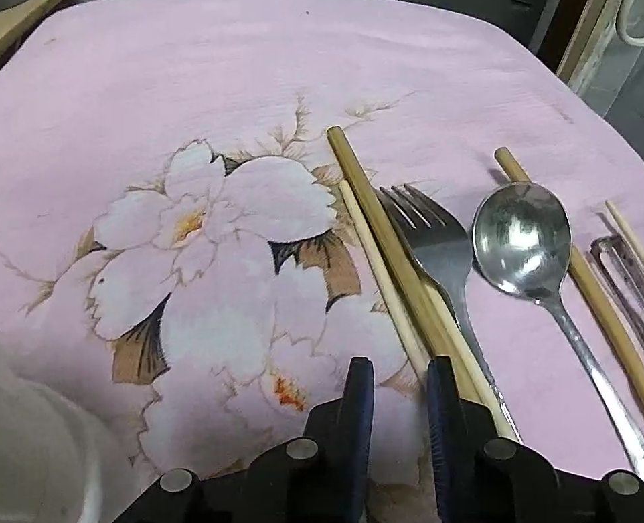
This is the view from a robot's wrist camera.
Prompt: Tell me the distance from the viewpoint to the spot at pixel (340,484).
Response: 0.072 meters.

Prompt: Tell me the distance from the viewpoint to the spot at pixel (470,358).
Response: 0.123 meters.

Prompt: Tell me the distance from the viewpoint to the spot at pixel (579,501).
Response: 0.057 meters.

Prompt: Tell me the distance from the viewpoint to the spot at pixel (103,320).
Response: 0.126 meters.

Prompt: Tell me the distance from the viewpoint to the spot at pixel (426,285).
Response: 0.140 meters.

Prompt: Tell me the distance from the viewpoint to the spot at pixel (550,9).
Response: 0.860 meters.

